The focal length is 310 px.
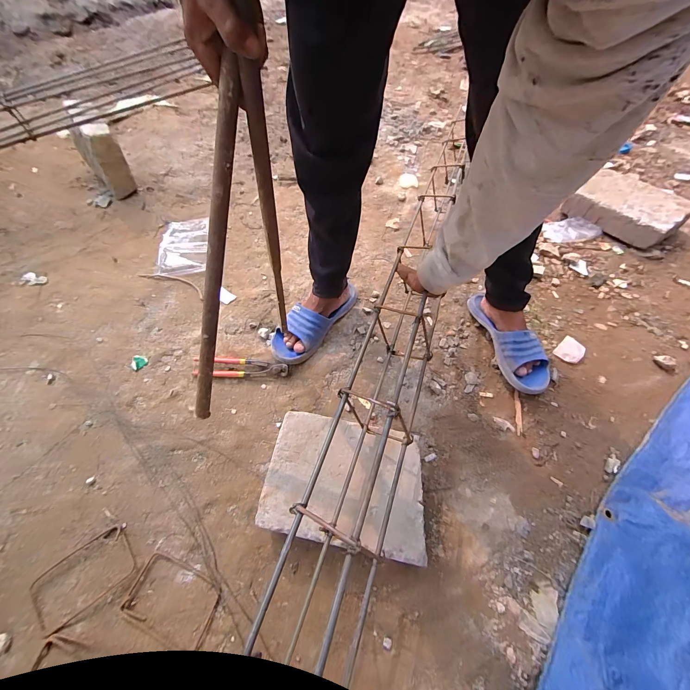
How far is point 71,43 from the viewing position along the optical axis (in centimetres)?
179.5

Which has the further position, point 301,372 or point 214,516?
point 301,372

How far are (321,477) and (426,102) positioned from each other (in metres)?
1.648

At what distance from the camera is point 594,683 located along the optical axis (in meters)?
0.420

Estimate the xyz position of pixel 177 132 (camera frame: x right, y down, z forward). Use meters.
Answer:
(-0.697, -0.886, 1.272)

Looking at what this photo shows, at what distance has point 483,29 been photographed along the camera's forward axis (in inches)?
16.41

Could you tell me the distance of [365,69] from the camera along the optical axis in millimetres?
427

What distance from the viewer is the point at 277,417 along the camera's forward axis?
0.661 meters

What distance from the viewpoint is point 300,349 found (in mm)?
709

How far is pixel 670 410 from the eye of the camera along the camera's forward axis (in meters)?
0.657

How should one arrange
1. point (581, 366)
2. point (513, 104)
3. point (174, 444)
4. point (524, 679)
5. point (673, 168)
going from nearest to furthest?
1. point (513, 104)
2. point (524, 679)
3. point (174, 444)
4. point (581, 366)
5. point (673, 168)

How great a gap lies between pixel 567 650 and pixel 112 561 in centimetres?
74.5

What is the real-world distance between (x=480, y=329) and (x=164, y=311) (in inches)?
32.60

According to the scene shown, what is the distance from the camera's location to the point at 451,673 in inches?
17.85

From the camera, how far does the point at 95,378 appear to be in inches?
27.52

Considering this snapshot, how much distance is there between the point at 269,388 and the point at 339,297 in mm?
279

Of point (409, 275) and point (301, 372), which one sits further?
point (301, 372)

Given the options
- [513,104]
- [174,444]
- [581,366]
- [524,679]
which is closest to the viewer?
[513,104]

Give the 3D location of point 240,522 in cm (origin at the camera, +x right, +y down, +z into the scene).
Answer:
(-19.2, 32.6, 56.0)

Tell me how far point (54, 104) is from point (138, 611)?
4.571ft

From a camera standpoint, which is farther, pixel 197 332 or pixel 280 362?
pixel 197 332

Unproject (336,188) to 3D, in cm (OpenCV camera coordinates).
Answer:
(-1.5, -28.8, 56.3)

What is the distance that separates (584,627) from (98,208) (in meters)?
1.608
